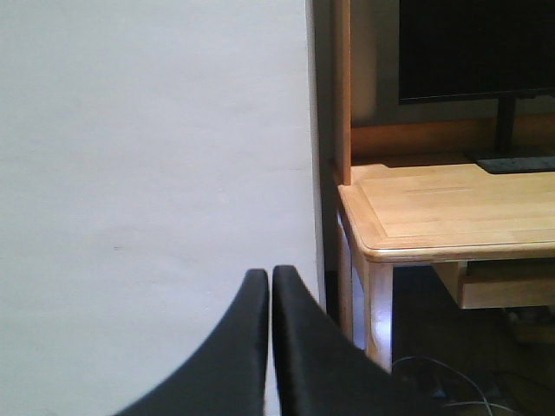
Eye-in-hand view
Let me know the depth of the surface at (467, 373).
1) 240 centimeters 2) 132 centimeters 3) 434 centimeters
2)
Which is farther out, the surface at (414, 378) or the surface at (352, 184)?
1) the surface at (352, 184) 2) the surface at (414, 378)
2)
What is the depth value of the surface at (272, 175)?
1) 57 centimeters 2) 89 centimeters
2)
